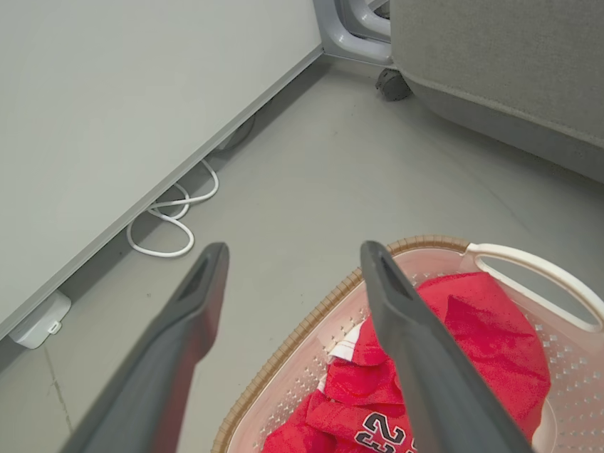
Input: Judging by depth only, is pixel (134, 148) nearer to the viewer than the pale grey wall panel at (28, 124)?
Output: no
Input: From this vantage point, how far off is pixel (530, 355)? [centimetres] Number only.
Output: 28.3
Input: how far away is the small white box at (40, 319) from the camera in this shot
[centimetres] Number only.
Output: 55.0
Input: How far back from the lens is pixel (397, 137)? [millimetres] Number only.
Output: 603
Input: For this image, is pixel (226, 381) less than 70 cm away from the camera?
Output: yes
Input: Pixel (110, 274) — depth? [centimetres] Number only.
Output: 60.3
